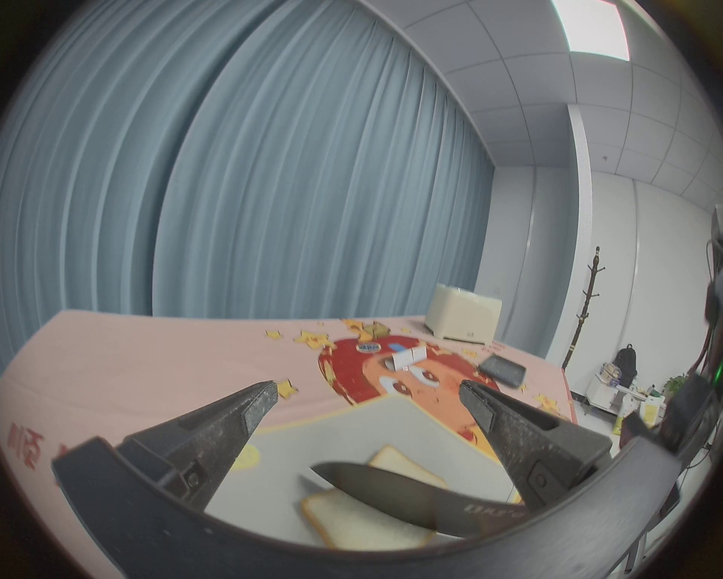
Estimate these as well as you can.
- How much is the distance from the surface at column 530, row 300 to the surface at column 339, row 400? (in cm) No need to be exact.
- 281 cm.
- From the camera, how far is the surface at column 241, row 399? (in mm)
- 67 mm.
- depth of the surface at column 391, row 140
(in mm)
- 1108 mm.
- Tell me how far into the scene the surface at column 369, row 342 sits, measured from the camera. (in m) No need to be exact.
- 0.44 m.
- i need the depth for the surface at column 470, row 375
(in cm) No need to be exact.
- 36 cm.
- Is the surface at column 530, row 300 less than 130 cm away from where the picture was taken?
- No.
